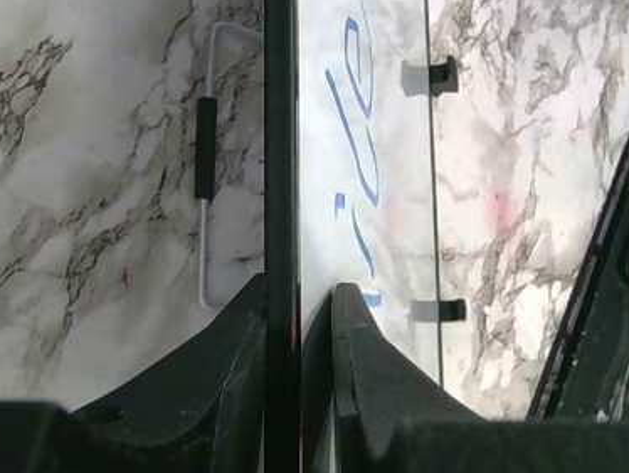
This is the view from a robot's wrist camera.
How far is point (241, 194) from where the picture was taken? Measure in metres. about 0.353 metres
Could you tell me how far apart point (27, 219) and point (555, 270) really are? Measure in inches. about 14.9 inches
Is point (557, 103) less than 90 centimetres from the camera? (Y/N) Y
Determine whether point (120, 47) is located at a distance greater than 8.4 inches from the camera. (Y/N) Y
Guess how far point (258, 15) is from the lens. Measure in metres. about 0.369 metres
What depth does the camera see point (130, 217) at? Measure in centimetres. about 31.7 centimetres
